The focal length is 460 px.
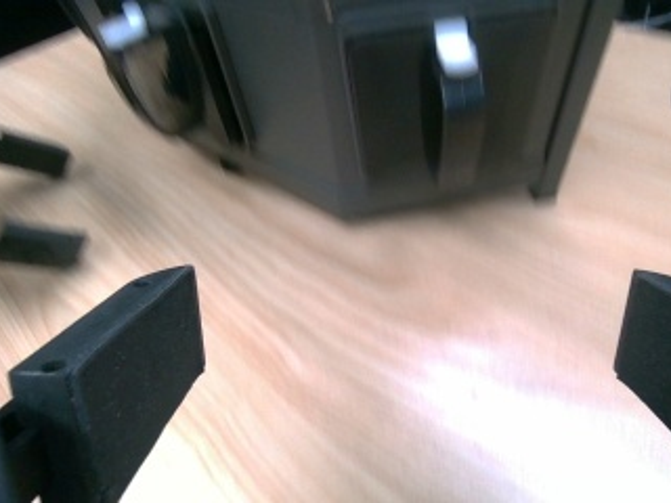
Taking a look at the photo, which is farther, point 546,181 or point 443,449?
point 546,181

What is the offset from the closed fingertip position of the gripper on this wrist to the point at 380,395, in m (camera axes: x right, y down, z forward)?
(-0.002, 0.042, 0.043)

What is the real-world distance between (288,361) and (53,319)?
0.10 meters

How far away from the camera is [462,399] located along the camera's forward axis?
5.90 inches

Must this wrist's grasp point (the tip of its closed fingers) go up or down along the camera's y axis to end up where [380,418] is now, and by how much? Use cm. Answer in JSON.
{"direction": "down", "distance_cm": 4.9}

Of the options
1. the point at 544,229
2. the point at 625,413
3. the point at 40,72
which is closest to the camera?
the point at 625,413

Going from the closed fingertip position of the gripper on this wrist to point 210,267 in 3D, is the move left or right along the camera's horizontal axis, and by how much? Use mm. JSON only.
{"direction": "left", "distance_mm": 70}

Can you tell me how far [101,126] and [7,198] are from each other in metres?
0.07

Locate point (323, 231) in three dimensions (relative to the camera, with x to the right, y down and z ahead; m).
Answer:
(-0.005, -0.009, 0.207)

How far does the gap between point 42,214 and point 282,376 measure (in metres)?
0.16

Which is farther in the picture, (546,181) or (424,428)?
(546,181)

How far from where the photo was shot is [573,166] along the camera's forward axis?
21.9 centimetres

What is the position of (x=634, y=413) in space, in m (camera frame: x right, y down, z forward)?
(0.096, 0.052, 0.139)

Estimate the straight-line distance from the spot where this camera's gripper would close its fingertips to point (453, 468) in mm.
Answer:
67

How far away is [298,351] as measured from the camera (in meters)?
0.17

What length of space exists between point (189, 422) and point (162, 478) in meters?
0.02

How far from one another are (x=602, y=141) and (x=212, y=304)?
0.693 feet

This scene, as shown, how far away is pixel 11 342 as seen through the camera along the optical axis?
0.18m

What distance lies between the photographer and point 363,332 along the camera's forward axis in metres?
0.17

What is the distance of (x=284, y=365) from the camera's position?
0.17 metres

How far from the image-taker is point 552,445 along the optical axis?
13.7cm

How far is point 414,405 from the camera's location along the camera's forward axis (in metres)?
0.15

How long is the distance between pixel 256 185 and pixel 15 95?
20.8 cm

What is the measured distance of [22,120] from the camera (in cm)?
29.9

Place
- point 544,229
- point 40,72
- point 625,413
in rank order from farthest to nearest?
1. point 40,72
2. point 544,229
3. point 625,413

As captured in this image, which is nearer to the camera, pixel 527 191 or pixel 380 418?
pixel 380 418

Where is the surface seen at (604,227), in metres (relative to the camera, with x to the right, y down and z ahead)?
(0.117, -0.010, 0.189)
